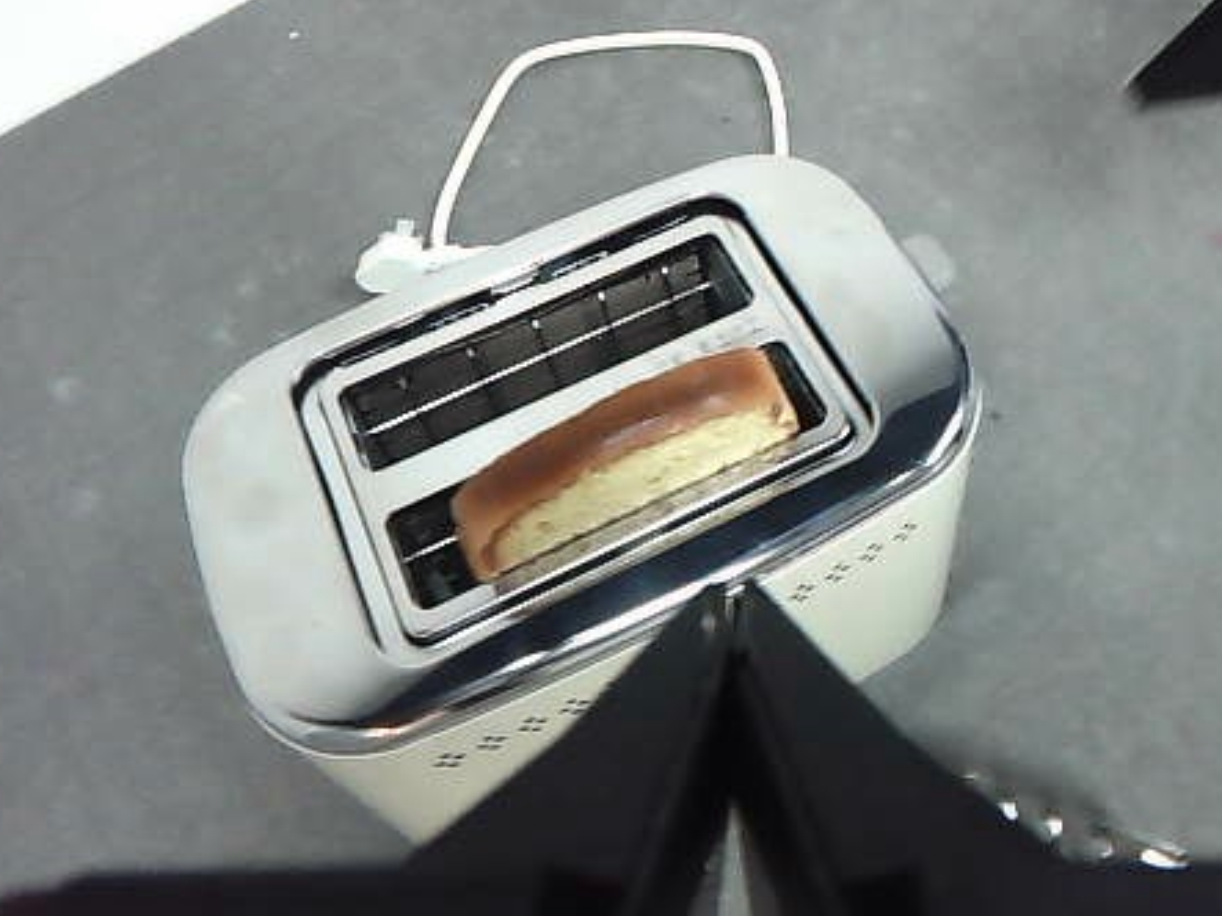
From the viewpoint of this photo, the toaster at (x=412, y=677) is 35 centimetres away.
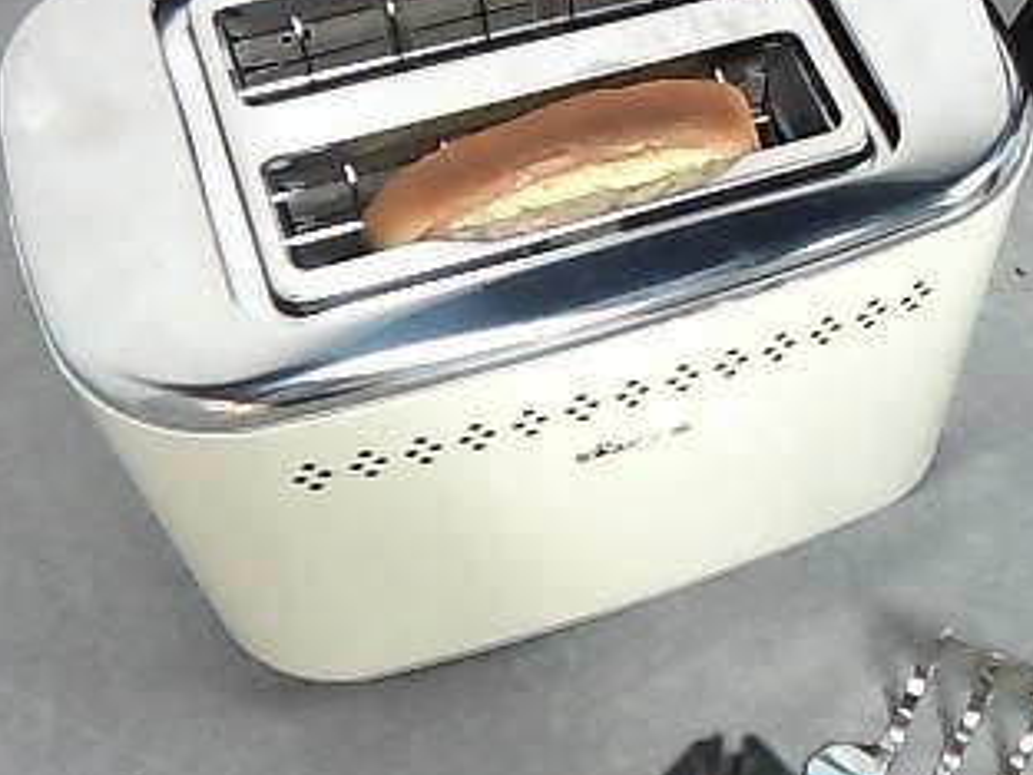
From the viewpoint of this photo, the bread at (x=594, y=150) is 36 centimetres away.
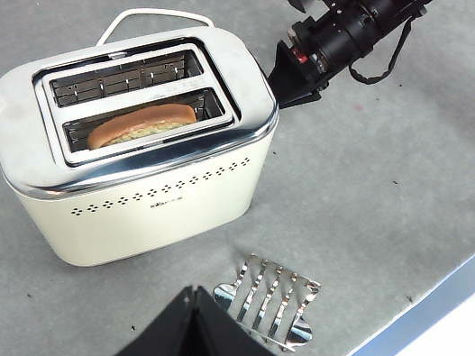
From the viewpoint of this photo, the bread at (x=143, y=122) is 34 centimetres away.
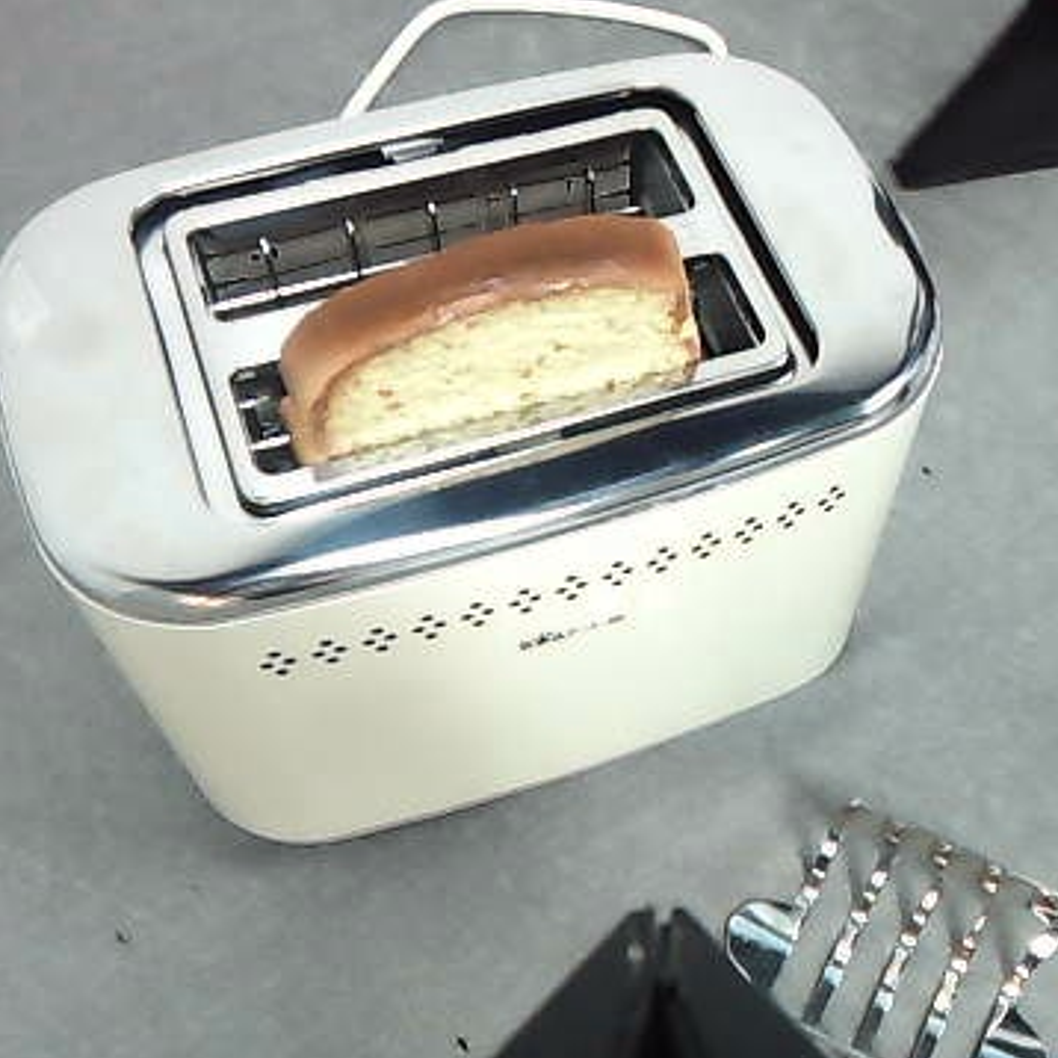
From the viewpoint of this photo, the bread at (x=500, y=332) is 32 centimetres away.
